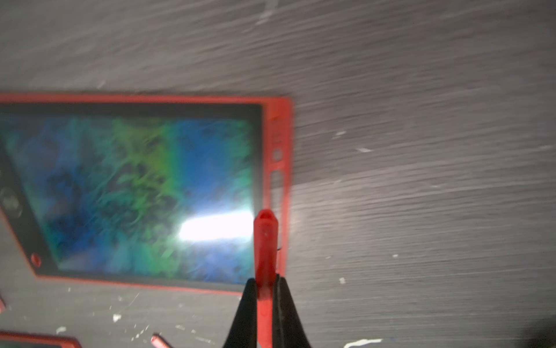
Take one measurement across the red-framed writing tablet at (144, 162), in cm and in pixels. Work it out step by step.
Actual size ≈ 14.7 cm
Edge pixels: (143, 286), (146, 95)
Apparent size = √((146 − 143)² + (286 − 95)²) = 191 px
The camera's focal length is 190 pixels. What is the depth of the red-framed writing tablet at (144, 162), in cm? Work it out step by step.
Depth = focal length × actual size ÷ apparent size = 190 × 14.7 ÷ 191 = 14.6 cm
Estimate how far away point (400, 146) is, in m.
0.115
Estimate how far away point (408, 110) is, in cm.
10.8
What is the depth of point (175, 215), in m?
0.142
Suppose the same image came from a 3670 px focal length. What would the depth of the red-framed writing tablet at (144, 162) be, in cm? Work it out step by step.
Depth = focal length × actual size ÷ apparent size = 3670 × 14.7 ÷ 191 = 282.5 cm
